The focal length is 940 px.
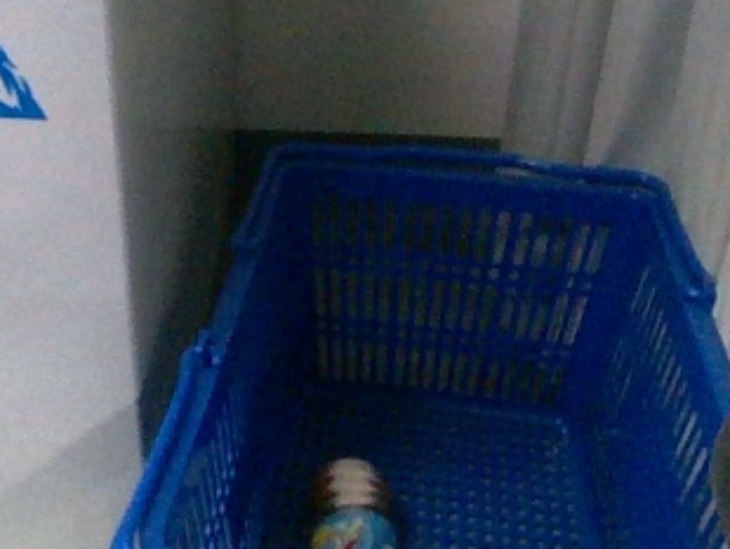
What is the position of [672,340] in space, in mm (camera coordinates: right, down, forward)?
(195, 42, 632)

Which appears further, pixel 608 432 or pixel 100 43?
pixel 608 432

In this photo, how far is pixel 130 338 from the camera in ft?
1.752

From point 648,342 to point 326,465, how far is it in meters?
0.267

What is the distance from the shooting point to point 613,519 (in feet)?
2.465

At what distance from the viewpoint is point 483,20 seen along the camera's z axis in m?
0.978

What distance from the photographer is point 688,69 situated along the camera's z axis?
2.329ft

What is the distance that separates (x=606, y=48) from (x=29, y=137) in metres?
0.571

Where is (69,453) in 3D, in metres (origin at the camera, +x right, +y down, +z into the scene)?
(-0.185, 0.113, 0.576)

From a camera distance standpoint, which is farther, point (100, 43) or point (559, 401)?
point (559, 401)

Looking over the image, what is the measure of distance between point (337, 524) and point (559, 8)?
53.9cm

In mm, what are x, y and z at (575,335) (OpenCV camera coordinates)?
(182, 53, 856)

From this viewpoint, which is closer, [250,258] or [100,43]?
[100,43]

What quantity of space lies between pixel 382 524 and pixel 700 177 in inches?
13.47

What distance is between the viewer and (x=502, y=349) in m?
0.882

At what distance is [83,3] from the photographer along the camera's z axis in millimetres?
428

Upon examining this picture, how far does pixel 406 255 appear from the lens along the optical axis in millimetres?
825

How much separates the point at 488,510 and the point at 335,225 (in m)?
0.265

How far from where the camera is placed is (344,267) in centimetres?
82.9

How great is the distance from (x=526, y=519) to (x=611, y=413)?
0.356ft

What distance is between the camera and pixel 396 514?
764 millimetres
